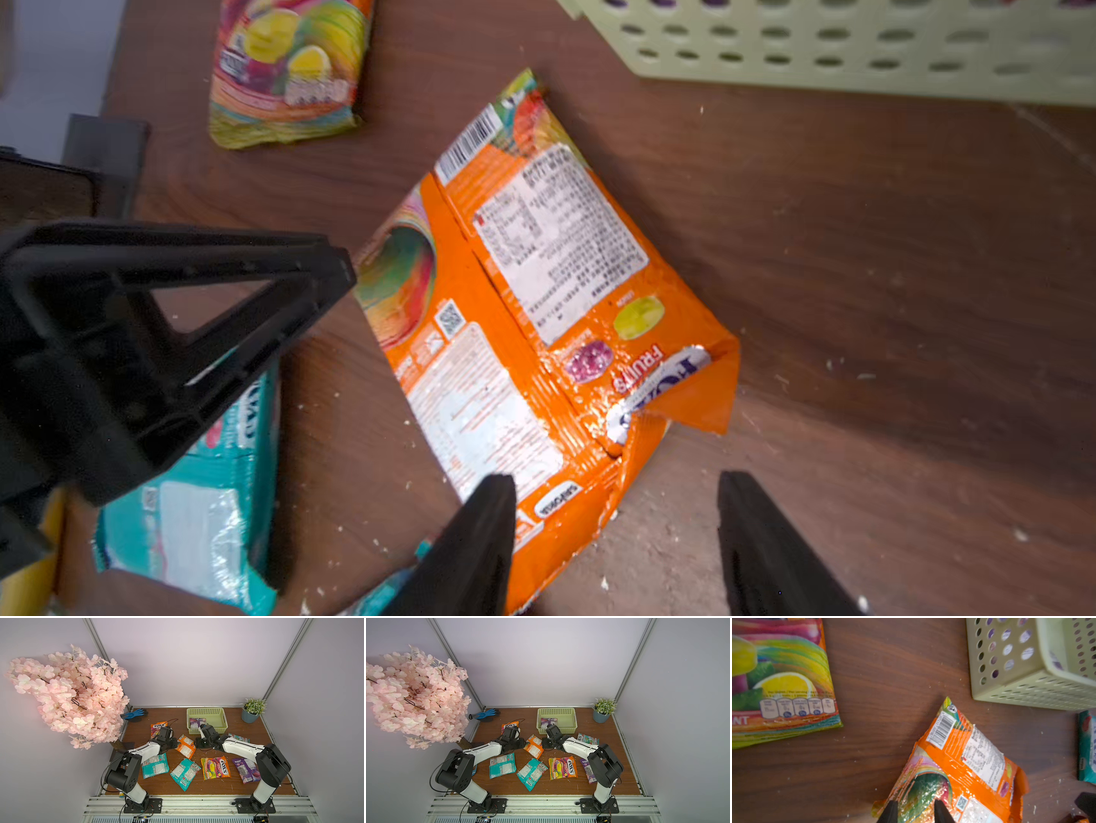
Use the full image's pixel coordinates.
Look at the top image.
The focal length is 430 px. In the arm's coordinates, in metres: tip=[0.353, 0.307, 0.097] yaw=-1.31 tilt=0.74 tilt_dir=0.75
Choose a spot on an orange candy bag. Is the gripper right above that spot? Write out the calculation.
Orange candy bag: at (535, 294)
Where the gripper would land: (670, 434)
Gap right in the picture ≈ -0.051 m
Gap up in the picture ≈ 0.049 m
Picture right, in the arm's axes = (cos(yaw), sin(yaw)) = (cos(-1.31), sin(-1.31)) = (0.258, -0.966)
Picture up, in the arm's axes = (-sin(yaw), cos(yaw)) = (0.966, 0.258)
Move = gap right × picture right + gap up × picture up = -0.051 × (0.258, -0.966) + 0.049 × (0.966, 0.258) = (0.034, 0.062) m
Target = tip + move = (0.353, 0.307) + (0.034, 0.062) = (0.387, 0.369) m
Distance to move = √(0.034² + 0.062²) = 0.071 m
Lined up (within 0.02 m)? 0.071 ≥ 0.02, so no
